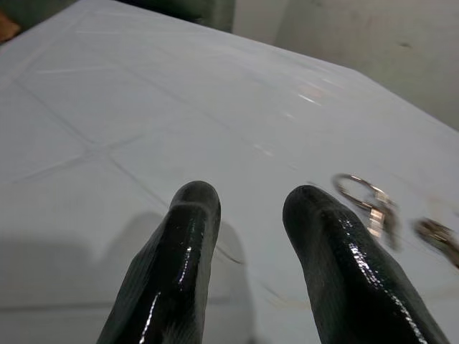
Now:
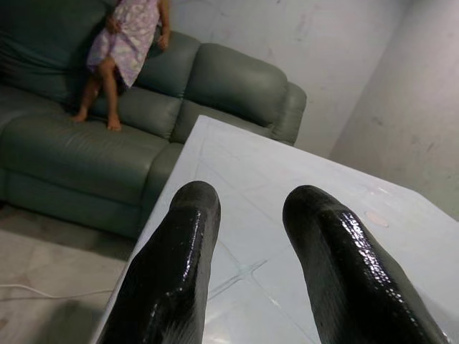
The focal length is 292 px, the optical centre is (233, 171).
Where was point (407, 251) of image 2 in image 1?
[342, 117]
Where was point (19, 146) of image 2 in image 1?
out of view
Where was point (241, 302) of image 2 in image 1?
[73, 193]
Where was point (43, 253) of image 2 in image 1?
out of view
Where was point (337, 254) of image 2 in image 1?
on the gripper
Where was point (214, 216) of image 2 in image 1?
on the gripper
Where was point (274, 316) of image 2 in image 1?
[133, 203]
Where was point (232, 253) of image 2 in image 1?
[82, 131]
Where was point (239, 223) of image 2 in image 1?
[110, 98]
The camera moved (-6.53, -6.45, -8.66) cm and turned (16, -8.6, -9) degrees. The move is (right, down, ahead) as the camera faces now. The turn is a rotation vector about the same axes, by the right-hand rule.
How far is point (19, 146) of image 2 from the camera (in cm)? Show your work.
In image 1: out of view, so can't triangulate
Estimated depth ≈ 96.3 cm
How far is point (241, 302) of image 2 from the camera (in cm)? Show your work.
In image 1: (73, 193)
Lens distortion: small
Corrected for the turn = (73, 193) rotated by (-16, 8.6, 9) degrees = (112, 252)
Parallax in x = 112 - 241 = -129 px
Pixels from centre = 112 - 233 = -121 px
Depth = (focal length · move right - pixels from centre · move ahead) / parallax = (292 · (-6.53) - (-121) · (-8.66)) / (-129) = (-1906.76 - 1047.86) / (-129) = -2954.62 / (-129) = 22.9 cm
